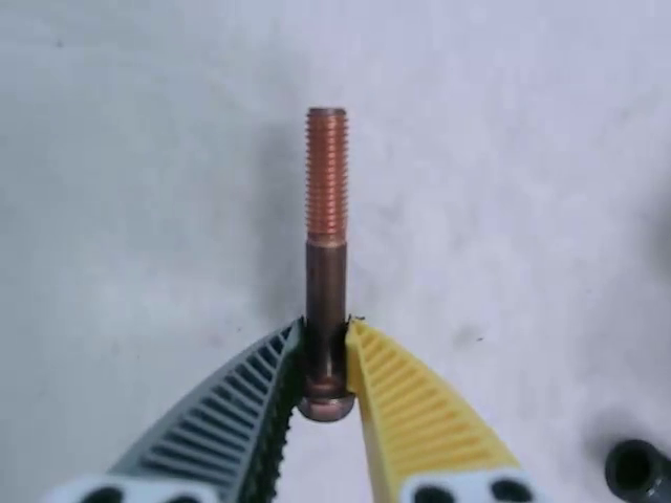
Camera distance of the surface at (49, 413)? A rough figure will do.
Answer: 15cm
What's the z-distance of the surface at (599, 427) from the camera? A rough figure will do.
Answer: 15cm
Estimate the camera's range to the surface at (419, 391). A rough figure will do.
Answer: 10cm
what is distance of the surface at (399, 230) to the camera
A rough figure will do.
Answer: 14cm
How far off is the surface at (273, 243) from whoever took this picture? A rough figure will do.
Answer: 14cm
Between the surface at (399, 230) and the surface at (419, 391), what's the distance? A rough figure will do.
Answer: 5cm
